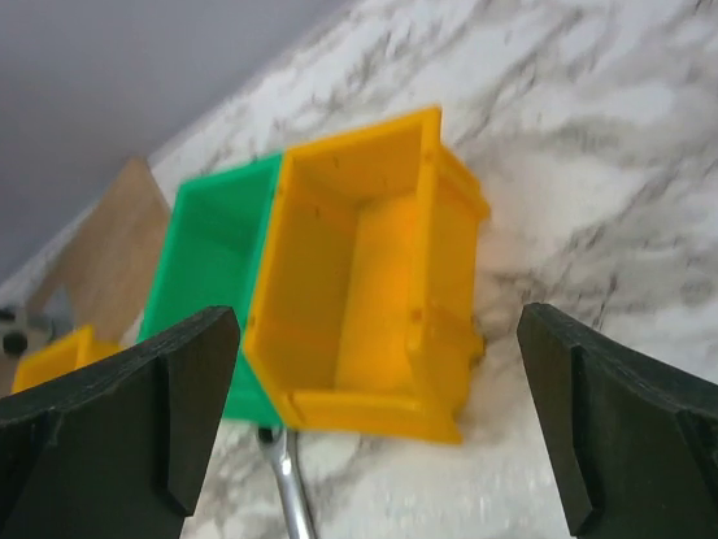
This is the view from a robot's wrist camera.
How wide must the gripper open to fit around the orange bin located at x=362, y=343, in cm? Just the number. 13.1
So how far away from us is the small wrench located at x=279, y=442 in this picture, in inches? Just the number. 13.9
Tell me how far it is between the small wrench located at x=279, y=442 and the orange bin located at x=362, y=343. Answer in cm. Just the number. 9.0
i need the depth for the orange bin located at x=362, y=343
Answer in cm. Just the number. 35.0
